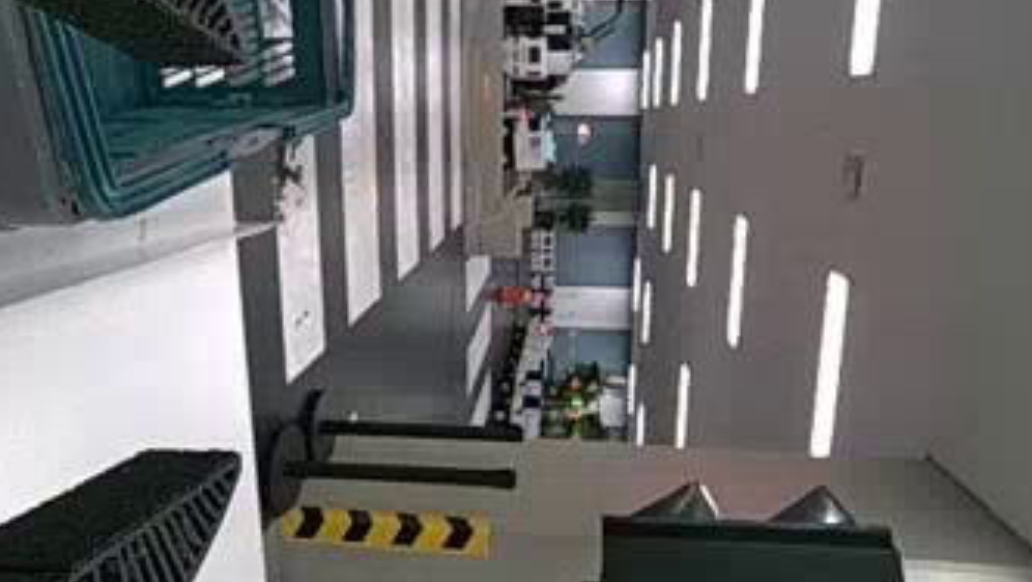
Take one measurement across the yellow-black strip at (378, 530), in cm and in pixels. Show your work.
Actual span ≈ 77.3 cm
Endpoints: (284, 523), (489, 539)
Span in pixels = sqrt((489 - 284)^2 + (539 - 523)^2) = 206 px
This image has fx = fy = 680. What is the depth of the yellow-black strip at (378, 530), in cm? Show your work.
Depth = focal length * actual span / span in pixels = 680 * 77.3 / 206 = 255.2 cm
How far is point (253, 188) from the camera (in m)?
2.248
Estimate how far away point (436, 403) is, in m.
5.499
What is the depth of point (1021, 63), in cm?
246.4
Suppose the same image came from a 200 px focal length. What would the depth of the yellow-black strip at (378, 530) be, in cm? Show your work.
Depth = focal length * actual span / span in pixels = 200 * 77.3 / 206 = 75.0 cm
